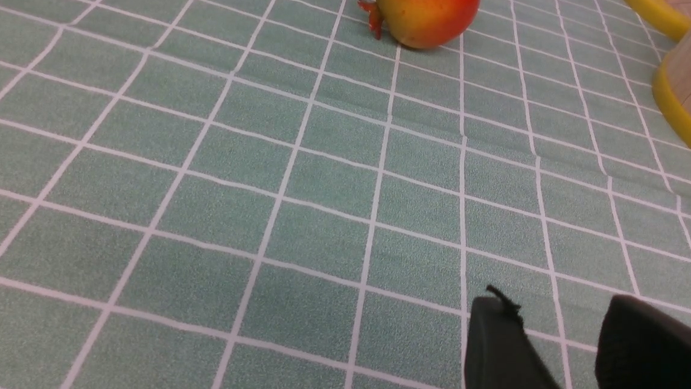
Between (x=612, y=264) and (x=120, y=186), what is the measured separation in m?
0.250

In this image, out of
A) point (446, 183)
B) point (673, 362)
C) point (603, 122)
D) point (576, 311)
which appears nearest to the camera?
point (673, 362)

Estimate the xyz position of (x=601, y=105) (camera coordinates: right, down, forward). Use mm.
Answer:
(190, -66, 408)

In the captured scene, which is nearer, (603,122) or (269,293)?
(269,293)

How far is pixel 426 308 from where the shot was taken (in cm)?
24.1

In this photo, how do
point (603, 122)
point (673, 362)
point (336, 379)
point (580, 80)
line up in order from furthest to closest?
1. point (580, 80)
2. point (603, 122)
3. point (336, 379)
4. point (673, 362)

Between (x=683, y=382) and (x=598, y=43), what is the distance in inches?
17.91

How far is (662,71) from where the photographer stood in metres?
0.447

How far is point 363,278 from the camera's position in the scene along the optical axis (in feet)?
0.796

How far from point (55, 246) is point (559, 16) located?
0.456 metres

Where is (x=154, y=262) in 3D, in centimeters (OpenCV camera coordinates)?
(-7.7, 2.8, 22.1)

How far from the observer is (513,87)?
0.392 meters

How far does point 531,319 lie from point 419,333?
0.058 m

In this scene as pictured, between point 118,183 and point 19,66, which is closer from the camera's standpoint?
point 118,183

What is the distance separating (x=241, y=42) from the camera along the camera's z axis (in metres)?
0.342

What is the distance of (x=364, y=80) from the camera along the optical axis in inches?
13.75

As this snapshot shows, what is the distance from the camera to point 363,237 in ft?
0.850

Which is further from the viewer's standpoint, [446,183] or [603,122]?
[603,122]

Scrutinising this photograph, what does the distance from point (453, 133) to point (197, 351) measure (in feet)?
0.668

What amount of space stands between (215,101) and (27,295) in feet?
0.454

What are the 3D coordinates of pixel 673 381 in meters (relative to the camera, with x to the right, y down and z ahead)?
(0.054, 0.031, 0.090)

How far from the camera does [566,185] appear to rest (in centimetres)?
33.0

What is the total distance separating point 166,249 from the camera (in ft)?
0.745
